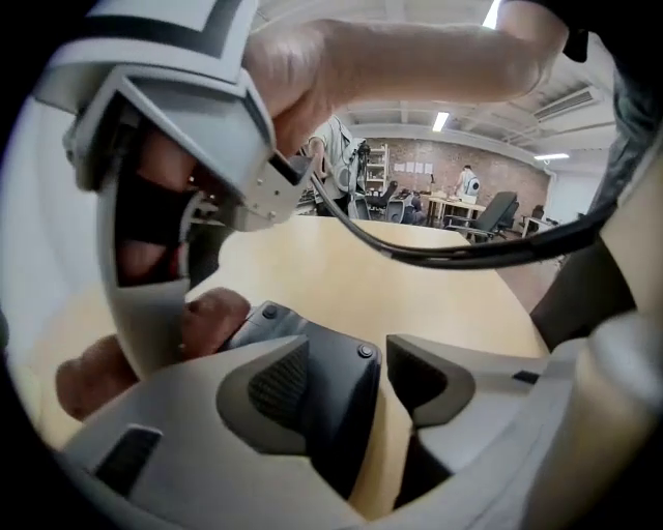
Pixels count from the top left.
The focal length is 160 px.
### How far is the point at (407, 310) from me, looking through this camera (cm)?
18.7

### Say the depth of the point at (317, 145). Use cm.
89.5

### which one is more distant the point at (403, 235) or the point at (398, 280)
point at (403, 235)

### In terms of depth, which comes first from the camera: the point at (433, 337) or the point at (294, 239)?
point at (433, 337)

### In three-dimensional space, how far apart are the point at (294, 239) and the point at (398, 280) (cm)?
27.7

